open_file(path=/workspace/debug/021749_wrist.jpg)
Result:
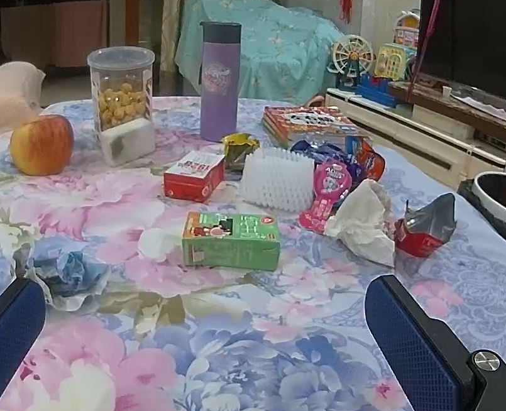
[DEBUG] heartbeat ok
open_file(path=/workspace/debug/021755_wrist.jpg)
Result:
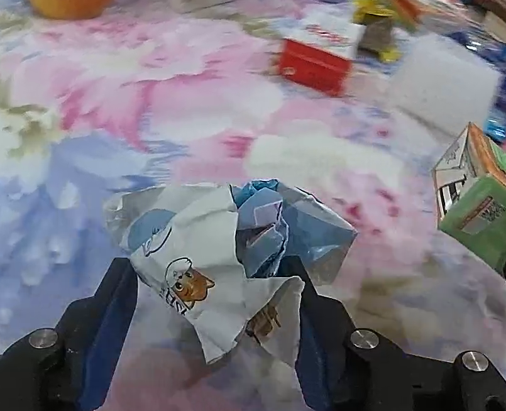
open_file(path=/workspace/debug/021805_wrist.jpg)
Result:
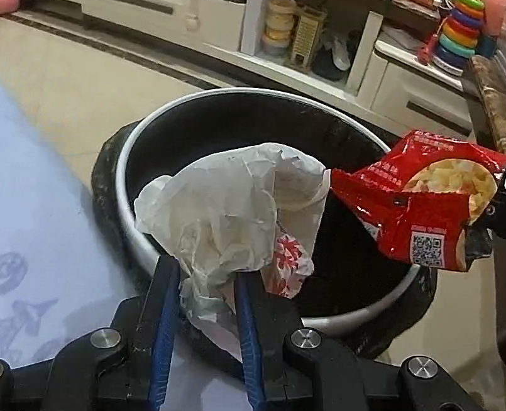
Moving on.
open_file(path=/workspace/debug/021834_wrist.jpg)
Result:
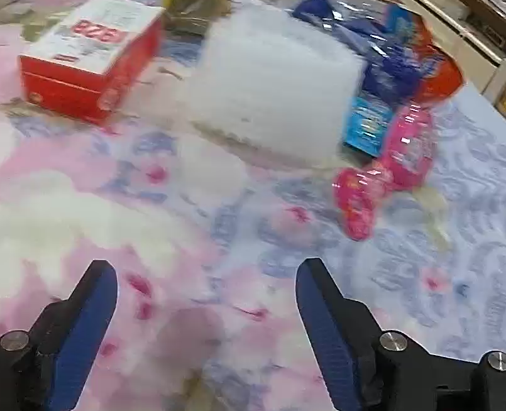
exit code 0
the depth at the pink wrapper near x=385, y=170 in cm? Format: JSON {"value_cm": 19.7}
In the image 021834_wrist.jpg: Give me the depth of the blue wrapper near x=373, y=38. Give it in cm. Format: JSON {"value_cm": 23.0}
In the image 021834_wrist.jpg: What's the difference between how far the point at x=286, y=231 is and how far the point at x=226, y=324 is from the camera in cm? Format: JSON {"value_cm": 3.1}
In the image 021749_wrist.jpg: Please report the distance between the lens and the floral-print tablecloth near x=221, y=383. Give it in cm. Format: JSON {"value_cm": 23.3}
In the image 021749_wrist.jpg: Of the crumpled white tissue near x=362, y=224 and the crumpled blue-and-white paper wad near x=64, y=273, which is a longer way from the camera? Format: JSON {"value": "crumpled white tissue"}
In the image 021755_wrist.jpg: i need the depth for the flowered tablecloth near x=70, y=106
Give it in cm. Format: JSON {"value_cm": 20.3}
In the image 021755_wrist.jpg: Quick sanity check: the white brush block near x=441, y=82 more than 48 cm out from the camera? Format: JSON {"value": false}
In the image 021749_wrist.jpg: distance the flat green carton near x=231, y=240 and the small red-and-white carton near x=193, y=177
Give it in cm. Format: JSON {"value_cm": 12.3}
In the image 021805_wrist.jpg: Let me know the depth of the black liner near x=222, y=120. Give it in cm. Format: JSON {"value_cm": 30.6}
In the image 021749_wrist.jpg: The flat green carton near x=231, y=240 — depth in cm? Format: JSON {"value_cm": 33.2}
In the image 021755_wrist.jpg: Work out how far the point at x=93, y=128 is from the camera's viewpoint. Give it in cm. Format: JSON {"value_cm": 19.7}
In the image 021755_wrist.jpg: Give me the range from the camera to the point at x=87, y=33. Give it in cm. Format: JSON {"value_cm": 25.7}
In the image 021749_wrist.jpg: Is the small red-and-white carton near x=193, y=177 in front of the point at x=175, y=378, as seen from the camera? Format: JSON {"value": false}
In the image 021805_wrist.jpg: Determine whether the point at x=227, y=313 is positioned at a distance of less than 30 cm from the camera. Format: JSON {"value": true}
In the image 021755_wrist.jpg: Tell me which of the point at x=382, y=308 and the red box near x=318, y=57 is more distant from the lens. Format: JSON {"value": "red box near x=318, y=57"}
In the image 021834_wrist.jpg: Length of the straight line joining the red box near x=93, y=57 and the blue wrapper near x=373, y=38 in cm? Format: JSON {"value_cm": 17.4}
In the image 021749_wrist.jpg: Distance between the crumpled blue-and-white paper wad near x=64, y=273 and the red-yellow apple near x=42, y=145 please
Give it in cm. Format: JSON {"value_cm": 25.6}
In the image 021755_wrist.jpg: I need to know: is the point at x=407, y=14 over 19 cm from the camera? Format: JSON {"value": true}
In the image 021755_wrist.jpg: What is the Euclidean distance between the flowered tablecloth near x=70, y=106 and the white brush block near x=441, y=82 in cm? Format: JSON {"value_cm": 24.7}
